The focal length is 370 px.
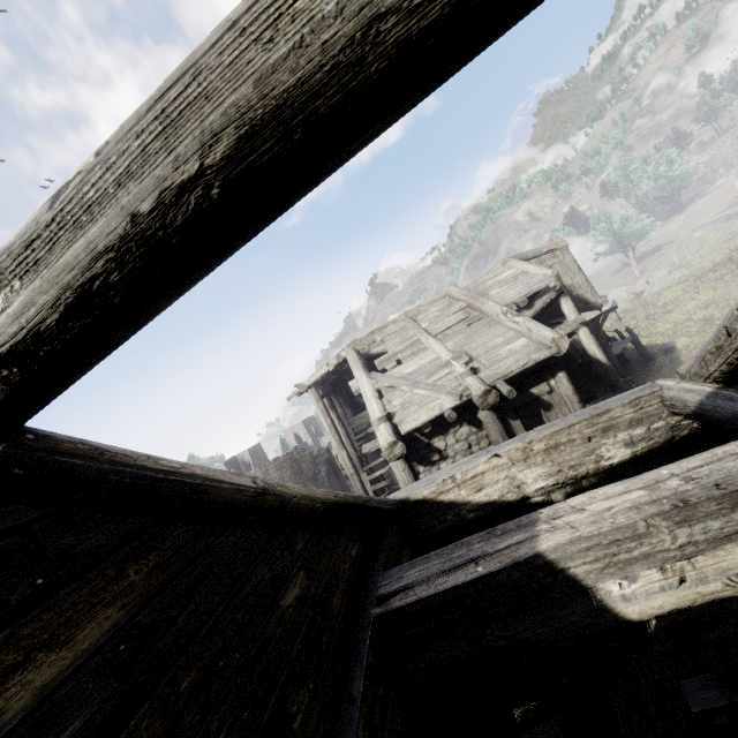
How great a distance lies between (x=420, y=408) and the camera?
9469mm

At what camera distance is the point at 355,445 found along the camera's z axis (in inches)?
703

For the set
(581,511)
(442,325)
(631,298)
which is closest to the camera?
(581,511)

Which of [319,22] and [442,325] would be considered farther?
[442,325]

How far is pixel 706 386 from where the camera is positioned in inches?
166

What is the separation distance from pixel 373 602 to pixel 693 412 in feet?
14.0

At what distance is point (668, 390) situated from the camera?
15.7 feet

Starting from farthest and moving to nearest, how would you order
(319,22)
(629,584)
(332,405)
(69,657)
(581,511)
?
(332,405)
(581,511)
(629,584)
(69,657)
(319,22)

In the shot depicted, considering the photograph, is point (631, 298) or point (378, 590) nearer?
point (378, 590)

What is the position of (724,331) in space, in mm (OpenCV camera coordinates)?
(3557, -375, 3689)

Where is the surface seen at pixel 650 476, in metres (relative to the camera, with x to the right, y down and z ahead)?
(2.50, 0.96, 3.27)

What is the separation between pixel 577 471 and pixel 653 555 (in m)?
2.44

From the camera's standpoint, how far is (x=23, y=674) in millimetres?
1305

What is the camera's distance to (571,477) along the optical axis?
5.19 m

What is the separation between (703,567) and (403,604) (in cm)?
230

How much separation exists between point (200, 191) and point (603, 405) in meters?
5.78

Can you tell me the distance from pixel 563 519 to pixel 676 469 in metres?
1.07

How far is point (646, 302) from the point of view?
31547mm

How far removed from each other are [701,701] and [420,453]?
6.08m

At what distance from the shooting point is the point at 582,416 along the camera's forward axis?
5.19 metres

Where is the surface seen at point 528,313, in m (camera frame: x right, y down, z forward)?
(5.17, -1.81, 11.95)

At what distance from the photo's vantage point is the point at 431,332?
40.9ft

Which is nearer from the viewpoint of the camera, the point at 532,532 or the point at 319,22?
the point at 319,22
